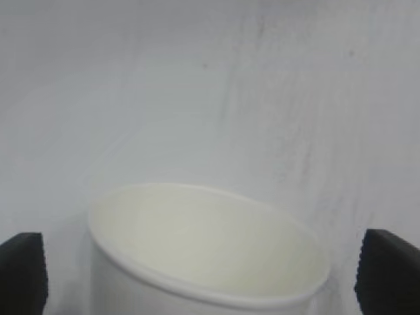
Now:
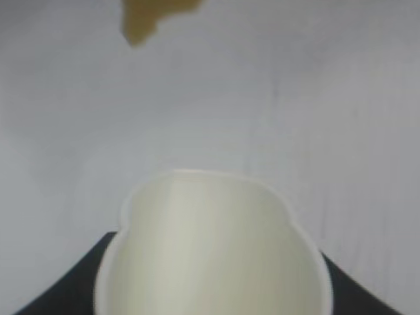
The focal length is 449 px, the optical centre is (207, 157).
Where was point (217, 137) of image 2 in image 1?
[170, 45]
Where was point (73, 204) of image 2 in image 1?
out of view
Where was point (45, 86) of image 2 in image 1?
out of view
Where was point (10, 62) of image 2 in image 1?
out of view
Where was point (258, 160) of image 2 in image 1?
[221, 73]
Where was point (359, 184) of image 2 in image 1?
[342, 100]
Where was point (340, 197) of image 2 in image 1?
[318, 116]
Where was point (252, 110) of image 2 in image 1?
[213, 8]
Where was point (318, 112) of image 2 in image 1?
[296, 11]
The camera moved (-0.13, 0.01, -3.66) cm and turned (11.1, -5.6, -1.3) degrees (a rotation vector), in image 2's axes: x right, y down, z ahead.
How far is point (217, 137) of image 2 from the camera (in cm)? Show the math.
Same point in image 1: (170, 45)
Lens distortion: small
Corrected for the turn = (170, 45) rotated by (-11.1, 5.6, 1.3) degrees = (216, 134)
Parallax in y = 134 − 137 = -3 px, too small to triangulate
Estimated depth ≈ 20.9 cm
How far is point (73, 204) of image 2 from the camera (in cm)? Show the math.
Same point in image 1: out of view, so can't triangulate
Estimated depth ≈ 22.4 cm
